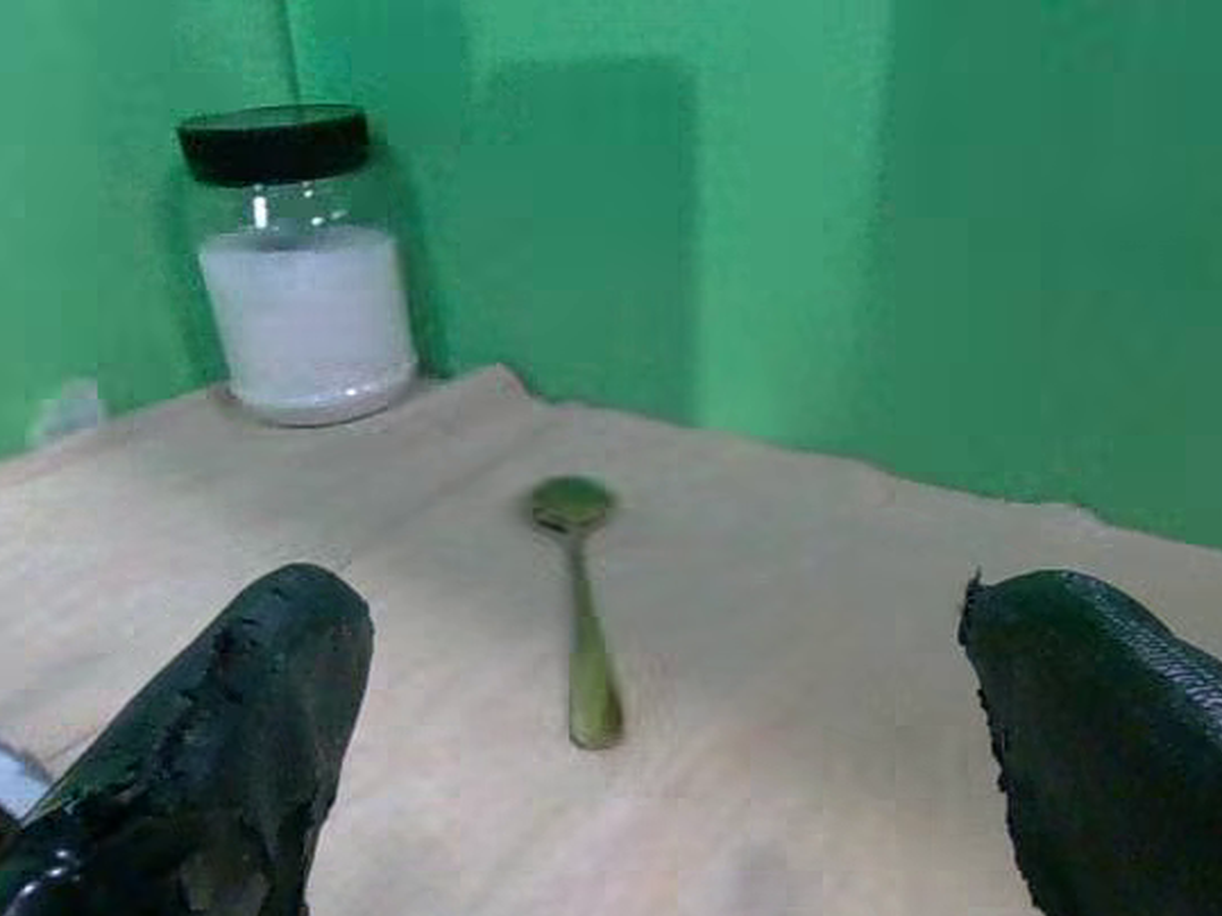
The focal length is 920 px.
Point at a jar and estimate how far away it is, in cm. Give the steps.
Location: (304, 282)
Edge pixels: (206, 281), (395, 244)
Size in pixels = sqrt((395 - 206)^2 + (281 - 244)^2) = 193 px
True size ≈ 10.0 cm
Depth = focal length * true size / size in pixels = 920 * 10.0 / 193 = 47.7 cm
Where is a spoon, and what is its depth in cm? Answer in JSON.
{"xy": [572, 509], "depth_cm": 40.6}
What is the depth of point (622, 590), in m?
0.351
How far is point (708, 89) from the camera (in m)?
0.392
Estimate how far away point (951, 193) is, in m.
0.353
